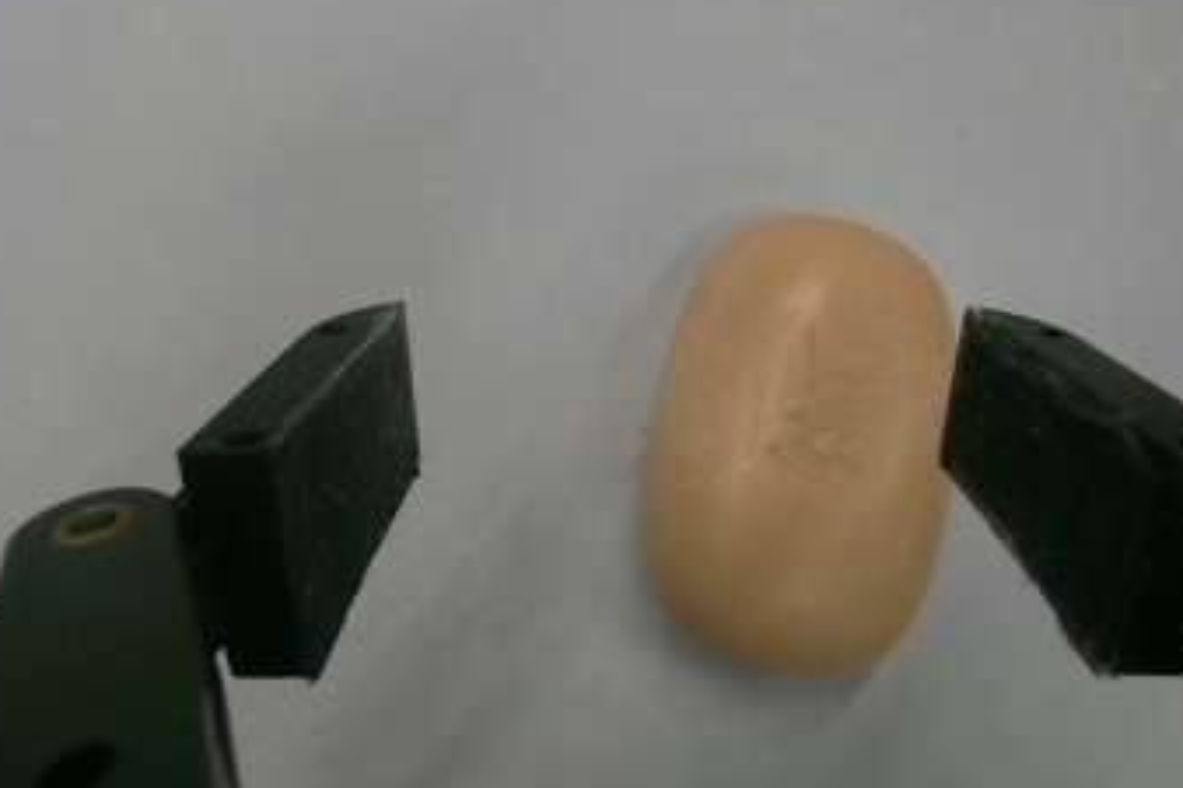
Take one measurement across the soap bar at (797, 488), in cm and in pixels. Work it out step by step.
True size ~ 9.0 cm
Endpoints: (792, 673), (805, 218)
Size in the image = sqrt((805 - 792)**2 + (673 - 218)**2) = 455 px
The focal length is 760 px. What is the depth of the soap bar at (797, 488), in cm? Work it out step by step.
Depth = focal length * true size / size in the image = 760 * 9.0 / 455 = 15.0 cm
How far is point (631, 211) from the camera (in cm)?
18.2
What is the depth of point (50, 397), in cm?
16.0
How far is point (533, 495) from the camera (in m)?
0.159
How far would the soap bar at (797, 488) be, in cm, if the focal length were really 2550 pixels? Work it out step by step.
Depth = focal length * true size / size in the image = 2550 * 9.0 / 455 = 50.4 cm
